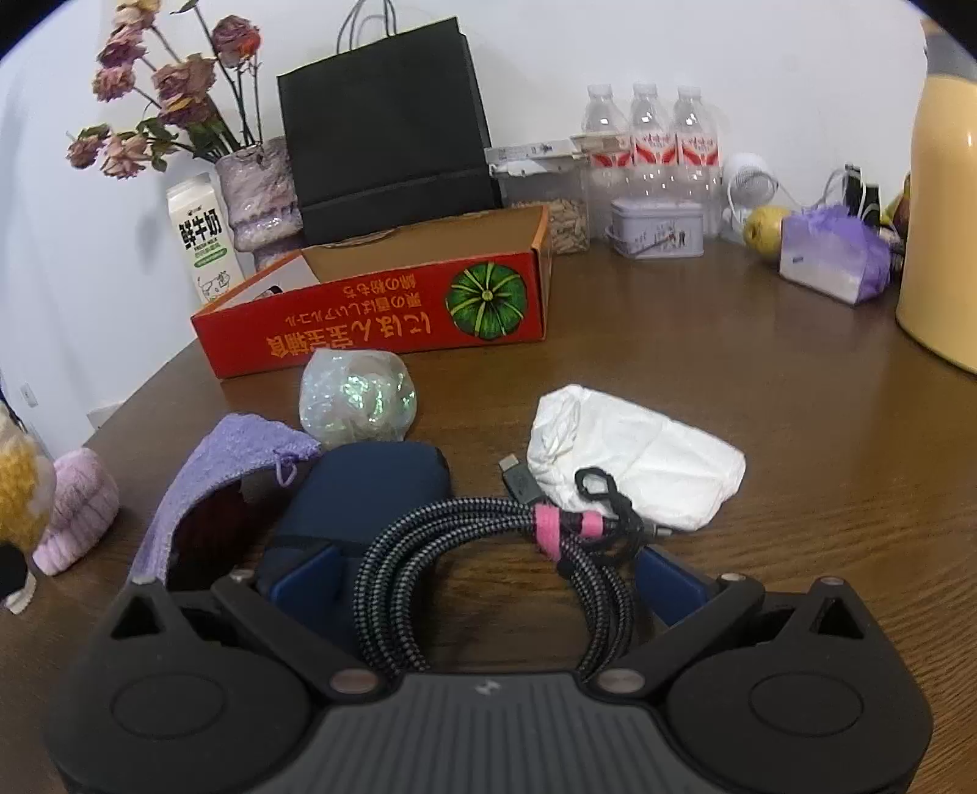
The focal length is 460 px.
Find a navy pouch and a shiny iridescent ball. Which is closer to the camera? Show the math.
Navy pouch: at (366, 488), depth ≈ 18.0 cm
Shiny iridescent ball: at (358, 402), depth ≈ 21.6 cm
Depths: 18.0 < 21.6
Closer to the camera: navy pouch
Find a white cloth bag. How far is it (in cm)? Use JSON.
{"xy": [635, 463], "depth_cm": 19.0}
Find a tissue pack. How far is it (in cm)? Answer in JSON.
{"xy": [833, 257], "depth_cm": 31.8}
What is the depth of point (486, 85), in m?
0.48
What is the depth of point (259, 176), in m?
0.47
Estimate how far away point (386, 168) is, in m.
0.47
